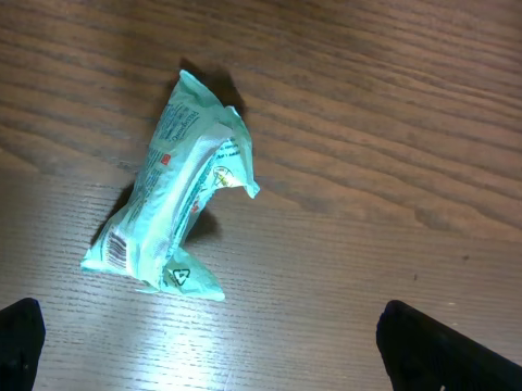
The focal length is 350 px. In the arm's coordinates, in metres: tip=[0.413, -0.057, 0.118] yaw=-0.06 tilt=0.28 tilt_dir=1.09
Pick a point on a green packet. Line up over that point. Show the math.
Green packet: at (199, 152)
Going straight down, the gripper lands at: (187, 232)
Offset right in the image ≈ 0.007 m
Offset up in the image ≈ 0.039 m
Image right, in the arm's axes = (cos(yaw), sin(yaw)) = (cos(-0.06), sin(-0.06)) = (0.998, -0.060)
Image up, in the arm's axes = (-sin(yaw), cos(yaw)) = (0.060, 0.998)
Move = offset right · image right + offset up · image up = 0.007 · (0.998, -0.060) + 0.039 · (0.060, 0.998) = (0.009, 0.039) m
New position = tip + move = (0.413, -0.057) + (0.009, 0.039) = (0.422, -0.018) m
Distance to move = √(0.009² + 0.039²) = 0.040 m
Lined up to begin with (within 0.02 m)? 0.040 ≥ 0.02, so no
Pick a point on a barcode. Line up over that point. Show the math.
Barcode: at (114, 242)
Going straight down, the gripper lands at: (187, 232)
Offset right in the image ≈ -0.037 m
Offset up in the image ≈ -0.008 m
Image right, in the arm's axes = (cos(yaw), sin(yaw)) = (cos(-0.06), sin(-0.06)) = (0.998, -0.060)
Image up, in the arm's axes = (-sin(yaw), cos(yaw)) = (0.060, 0.998)
Move = offset right · image right + offset up · image up = -0.037 · (0.998, -0.060) + (-0.008) · (0.060, 0.998) = (-0.037, -0.006) m
New position = tip + move = (0.413, -0.057) + (-0.037, -0.006) = (0.376, -0.063) m
Distance to move = √((-0.037)² + (-0.006)²) = 0.037 m
Lined up to begin with (within 0.02 m)? 0.037 ≥ 0.02, so no
